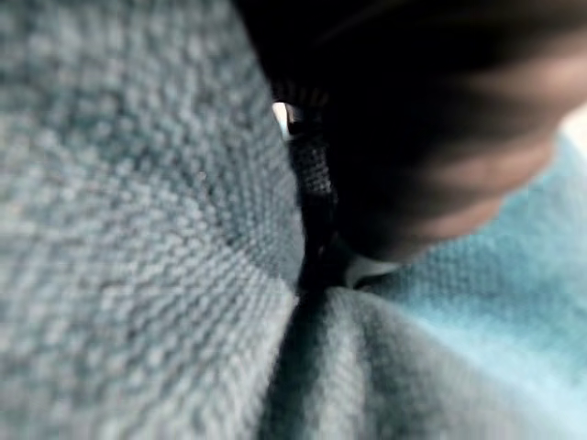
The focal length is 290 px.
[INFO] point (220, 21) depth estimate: 6.5cm
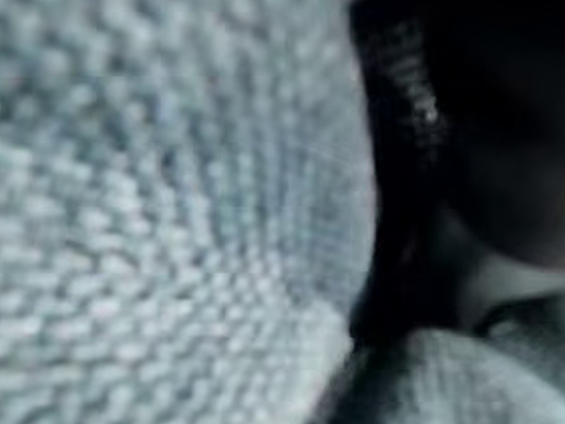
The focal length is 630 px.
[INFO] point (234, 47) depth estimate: 6.5cm
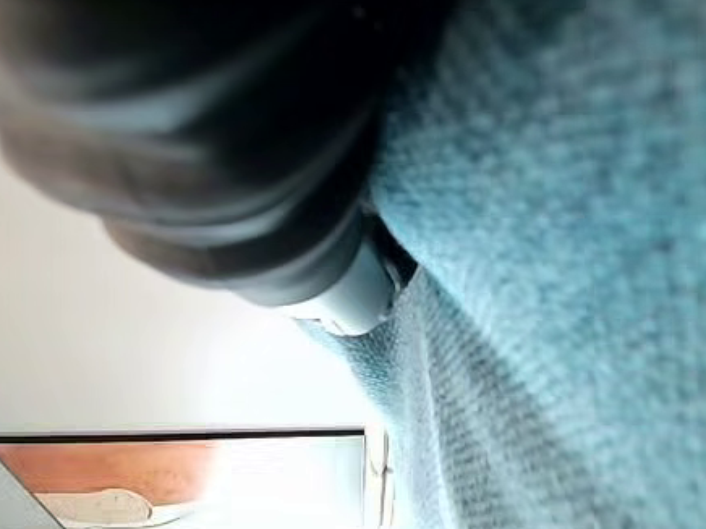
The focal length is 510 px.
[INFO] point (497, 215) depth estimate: 6.8cm
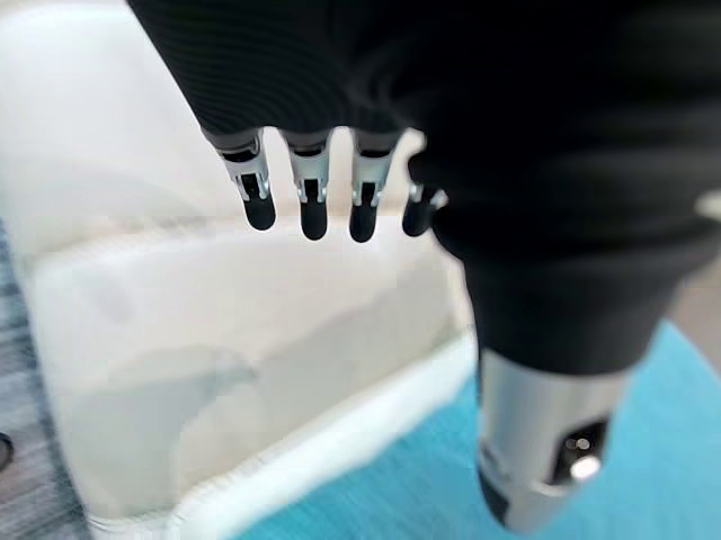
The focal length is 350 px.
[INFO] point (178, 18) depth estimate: 6.1cm
